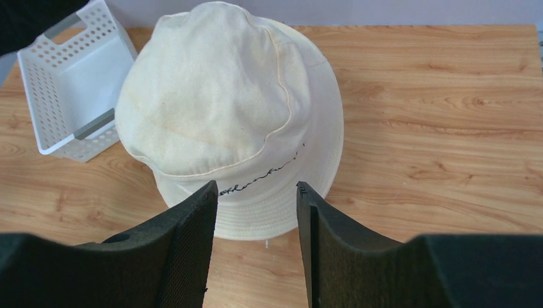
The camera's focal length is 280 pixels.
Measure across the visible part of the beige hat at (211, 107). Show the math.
True span: about 23.0 cm
Edge pixels: (134, 64), (333, 177)
Span in the image = sqrt((333 - 134)^2 + (177 - 64)^2) = 229 px
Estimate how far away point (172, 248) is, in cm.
7.7
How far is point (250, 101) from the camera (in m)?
0.197
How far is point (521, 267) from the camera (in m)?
0.032
